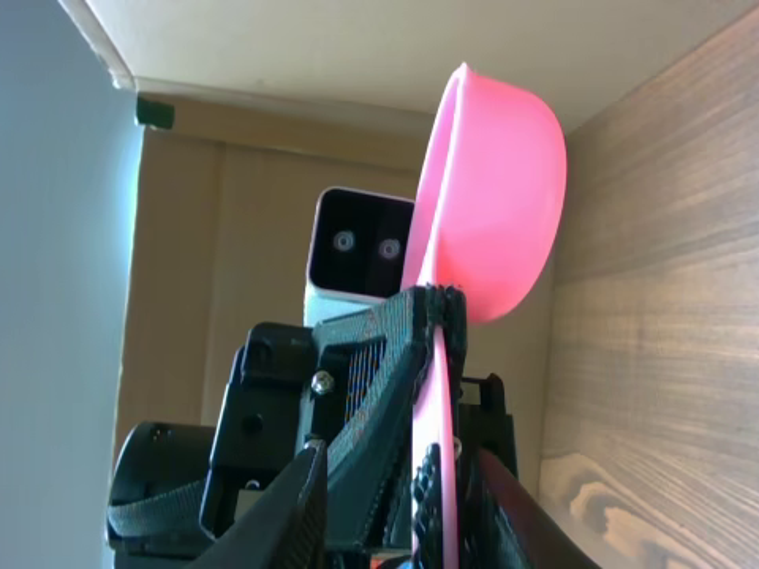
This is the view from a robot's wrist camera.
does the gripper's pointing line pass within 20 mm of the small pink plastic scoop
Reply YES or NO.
NO.
